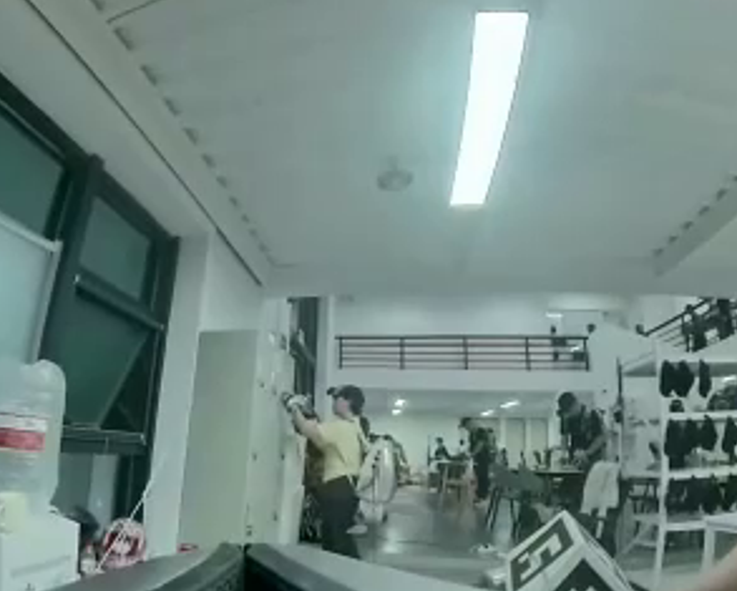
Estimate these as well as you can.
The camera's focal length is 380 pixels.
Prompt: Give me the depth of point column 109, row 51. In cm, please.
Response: 138

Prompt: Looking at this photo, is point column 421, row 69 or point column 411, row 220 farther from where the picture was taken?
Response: point column 411, row 220

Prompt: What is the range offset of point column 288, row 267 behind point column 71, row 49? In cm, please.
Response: 249

